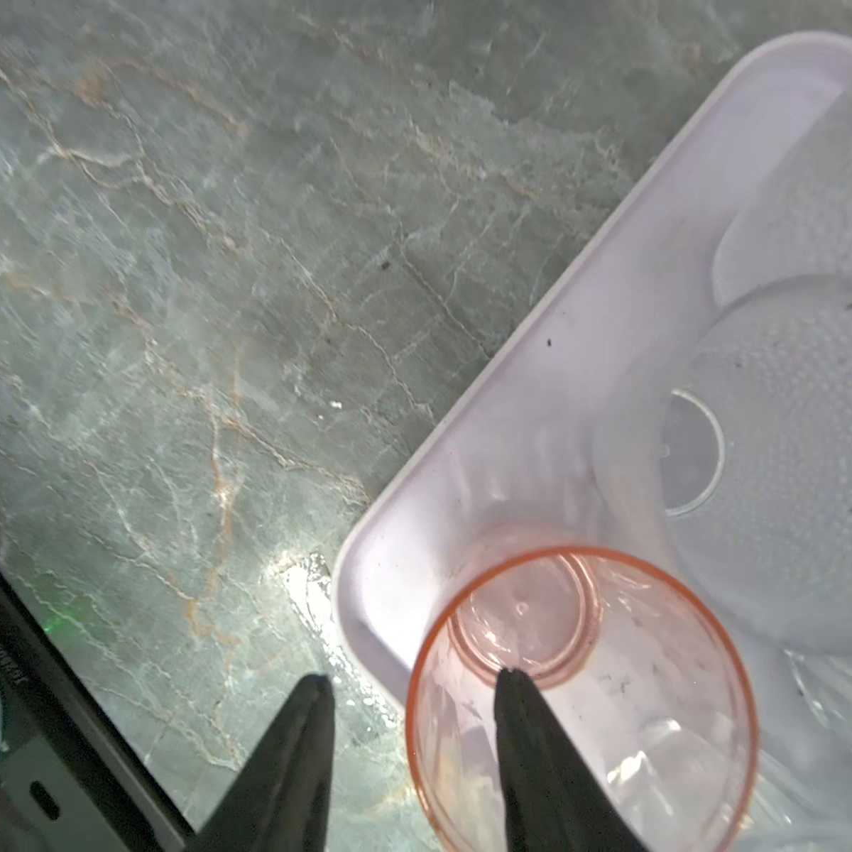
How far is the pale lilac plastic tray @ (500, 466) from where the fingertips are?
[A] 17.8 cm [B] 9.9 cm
[B]
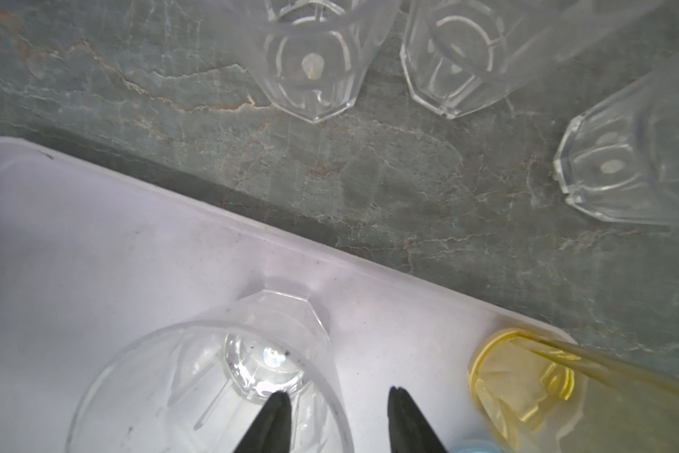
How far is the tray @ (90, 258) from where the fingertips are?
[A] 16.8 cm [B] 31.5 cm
[A]
